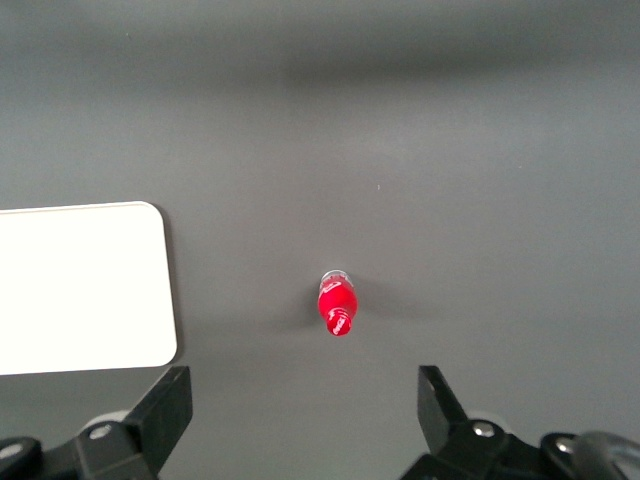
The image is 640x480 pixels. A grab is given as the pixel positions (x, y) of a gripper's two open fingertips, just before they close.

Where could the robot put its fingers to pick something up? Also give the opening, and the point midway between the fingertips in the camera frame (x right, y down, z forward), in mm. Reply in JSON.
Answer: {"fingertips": [[315, 305], [361, 312]], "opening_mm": 58, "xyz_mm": [17, 85, 476]}

